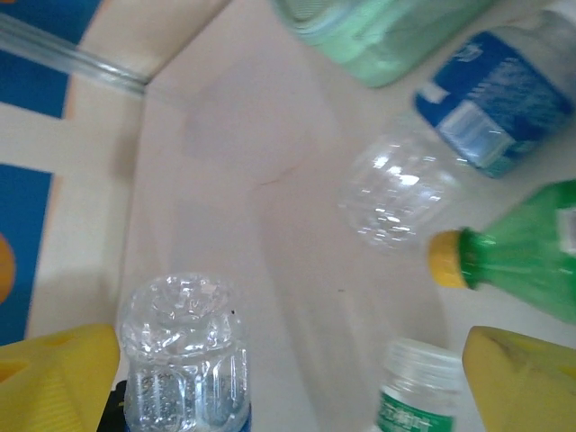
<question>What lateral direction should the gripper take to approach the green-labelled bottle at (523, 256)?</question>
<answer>right</answer>
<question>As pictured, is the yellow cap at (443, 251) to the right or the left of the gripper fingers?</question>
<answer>right</answer>
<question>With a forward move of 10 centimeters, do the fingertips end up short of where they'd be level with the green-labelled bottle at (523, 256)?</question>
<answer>no</answer>
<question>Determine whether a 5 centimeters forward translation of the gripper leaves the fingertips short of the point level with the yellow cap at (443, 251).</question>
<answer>yes</answer>
